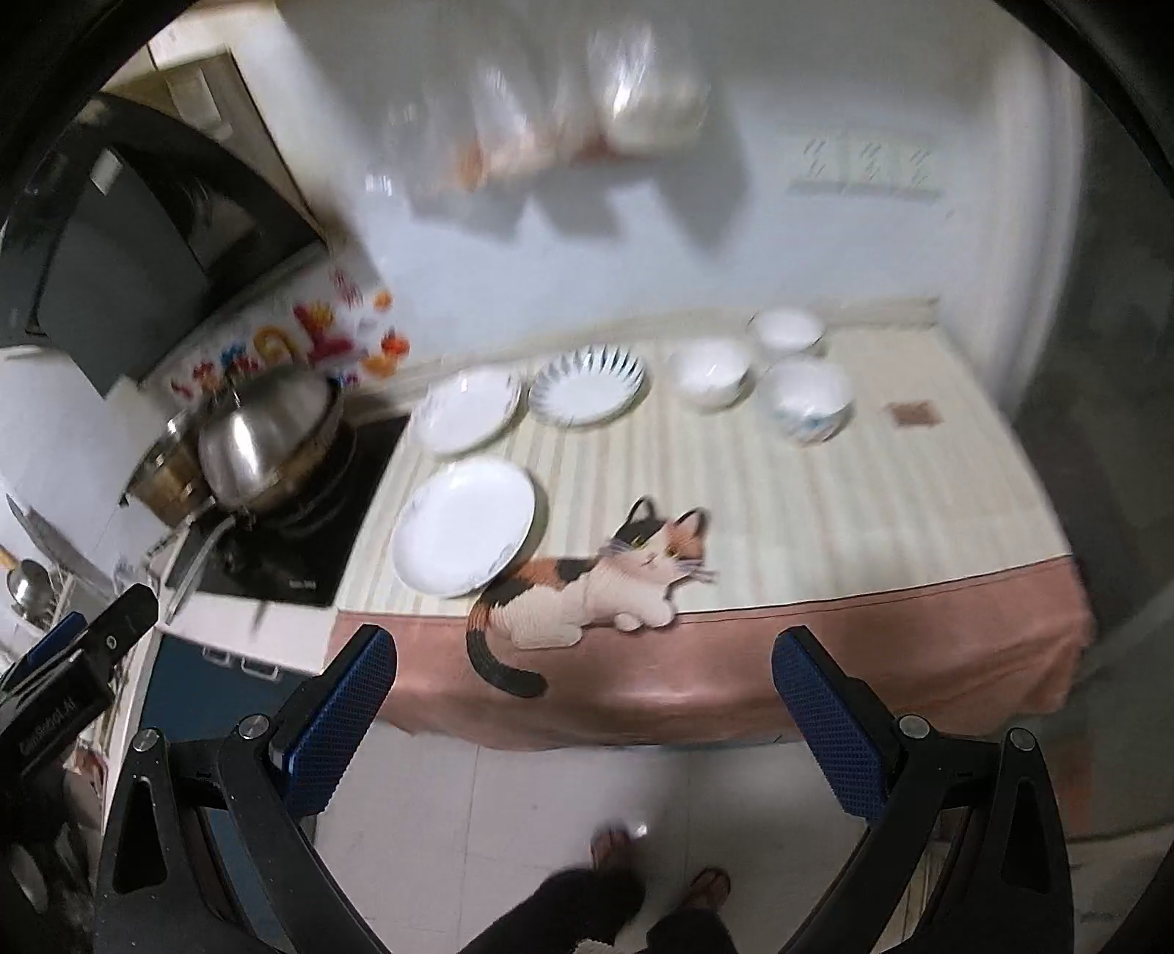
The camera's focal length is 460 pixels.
Tell me how far into the scene the white floral plate at (458, 531) sits, measured from the camera. Report lengths in m.
About 0.604 m.
Hey, how wide's the white floral plate at (458, 531), in m?
My estimate is 0.220 m.
